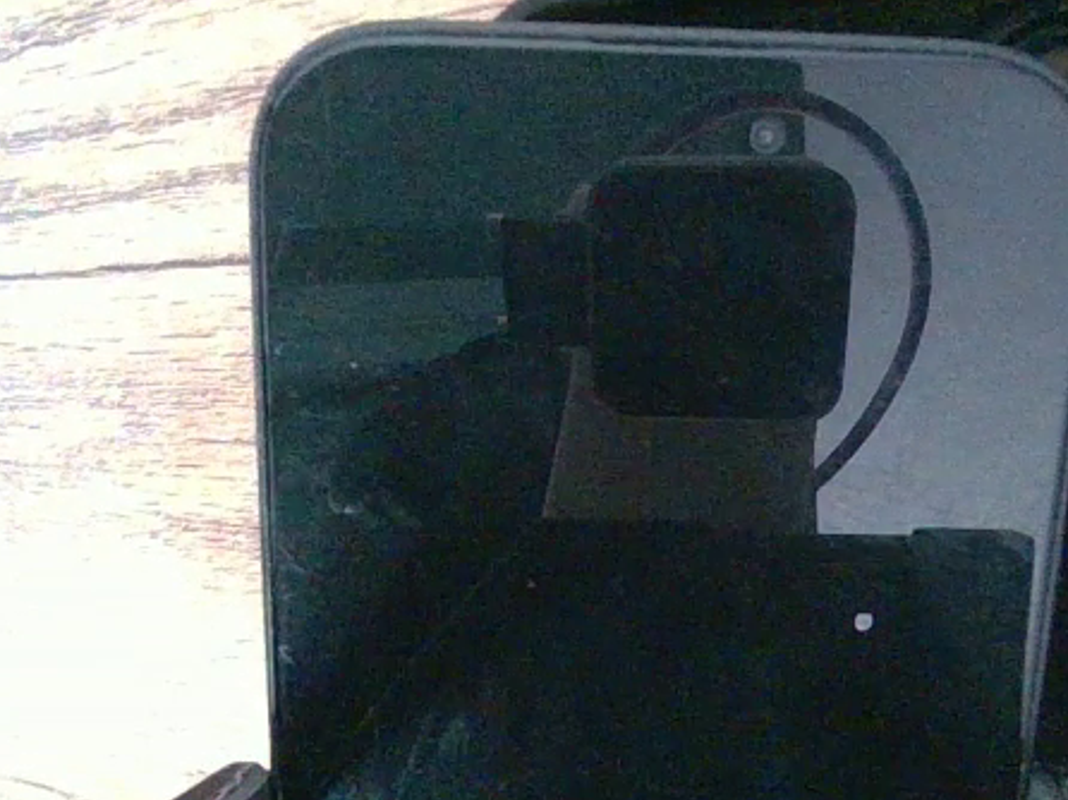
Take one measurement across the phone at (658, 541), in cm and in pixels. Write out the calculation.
True size ≈ 6.8 cm
Endpoints: (267, 541), (1057, 541)
Size in the image = 1057 − 267 = 790 px
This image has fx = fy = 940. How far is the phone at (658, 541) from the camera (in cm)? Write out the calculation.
Distance = focal length × true size ÷ size in the image = 940 × 6.8 ÷ 790 = 8.1 cm
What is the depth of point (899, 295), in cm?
7.5
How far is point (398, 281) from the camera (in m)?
0.08
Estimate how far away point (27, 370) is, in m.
0.15
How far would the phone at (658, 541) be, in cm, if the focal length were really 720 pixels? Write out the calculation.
Distance = focal length × true size ÷ size in the image = 720 × 6.8 ÷ 790 = 6.2 cm
